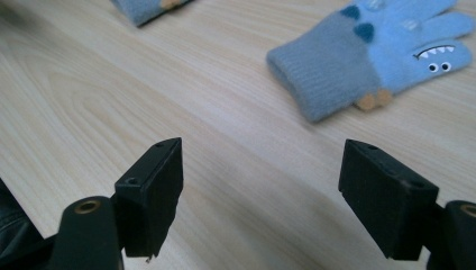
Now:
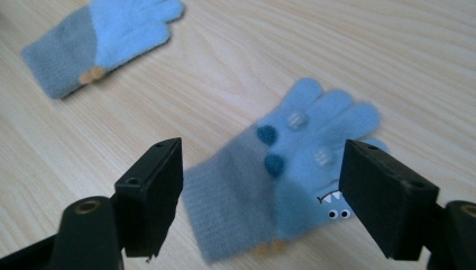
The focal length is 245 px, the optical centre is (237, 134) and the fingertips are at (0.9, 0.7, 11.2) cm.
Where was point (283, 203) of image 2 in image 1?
[380, 61]
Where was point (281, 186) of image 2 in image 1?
[375, 46]
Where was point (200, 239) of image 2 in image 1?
[305, 88]
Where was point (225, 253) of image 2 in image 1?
[333, 101]
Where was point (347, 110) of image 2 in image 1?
out of view
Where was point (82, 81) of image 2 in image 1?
[163, 6]
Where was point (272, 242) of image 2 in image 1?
[378, 91]
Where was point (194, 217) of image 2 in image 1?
[296, 72]
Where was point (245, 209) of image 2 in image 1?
[344, 66]
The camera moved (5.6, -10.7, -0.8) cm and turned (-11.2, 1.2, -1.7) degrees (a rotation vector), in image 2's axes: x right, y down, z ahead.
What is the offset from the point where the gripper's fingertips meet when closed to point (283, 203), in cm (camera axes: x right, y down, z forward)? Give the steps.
Match in image 1: (380, 61)
Lens distortion: small
With the camera's turn undone = (380, 61) rotated by (11.2, -1.2, 1.7) degrees = (387, 11)
Disparity in y = 11 − 203 = -192 px
Pixels from centre = 11 − 134 = -123 px
Depth = (focal length × move down − pixels from centre × move ahead) / disparity = (245 × (-10.7) − (-123) × (-0.8)) / (-192) = (-2621.5 − 98.4) / (-192) = -2719.9 / (-192) = 14.2 cm
Right of the camera = (x − centre x) × depth / focal length = (283 − 237) × 14.2 / 245 = 2.7 cm
Down from the camera = (y − centre y) × depth / focal length = (203 − 134) × 14.2 / 245 = 4.0 cm
Offset = (right, down, depth) − fingertips = (2.7, 4.0, 14.2) − (0.9, 0.7, 11.2) = (1.8, 3.3, 3.0) cm
Would the fingertips close on that exact spot? no
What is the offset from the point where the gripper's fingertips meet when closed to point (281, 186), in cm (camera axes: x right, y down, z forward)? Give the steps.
Match in image 1: (375, 46)
Lens distortion: small
With the camera's turn undone = (375, 46) rotated by (11.2, -1.2, 1.7) degrees = (384, -7)
Disparity in y = -7 − 186 = -193 px
Pixels from centre = -7 − 134 = -141 px
Depth = (focal length × move down − pixels from centre × move ahead) / disparity = (245 × (-10.7) − (-141) × (-0.8)) / (-193) = (-2621.5 − 112.8) / (-193) = -2734.3 / (-193) = 14.2 cm
Right of the camera = (x − centre x) × depth / focal length = (281 − 237) × 14.2 / 245 = 2.6 cm
Down from the camera = (y − centre y) × depth / focal length = (186 − 134) × 14.2 / 245 = 3.0 cm
Offset = (right, down, depth) − fingertips = (2.6, 3.0, 14.2) − (0.9, 0.7, 11.2) = (1.7, 2.3, 3.0) cm
Would the fingertips close on that exact spot? no
